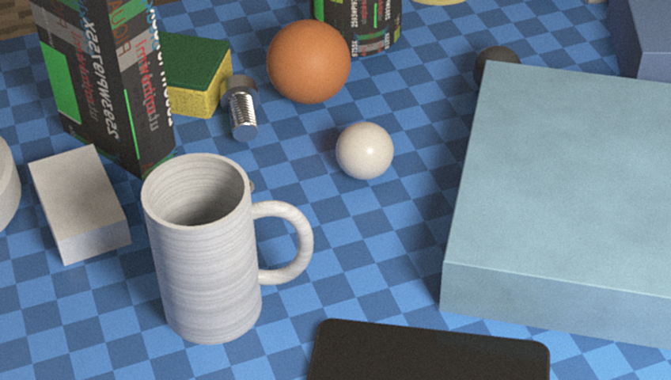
Input: Please determine whether the mug at column 215, row 253 is closer to the camera than the bolt at column 240, row 105.
Output: Yep.
Input: Which sits further from the lens, point column 214, row 144 or point column 450, row 264?
Output: point column 214, row 144
Input: The ball at column 364, row 150 from the mug at column 215, row 253, distance (mm)? Number only.
Output: 176
